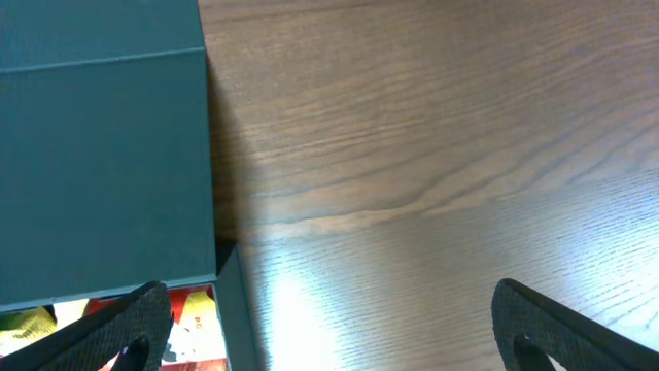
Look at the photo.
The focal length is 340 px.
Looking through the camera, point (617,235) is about 13.3 inches away.
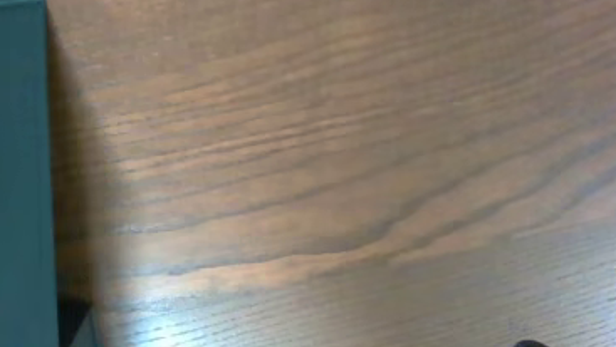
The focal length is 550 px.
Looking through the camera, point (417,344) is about 13.3 inches away.
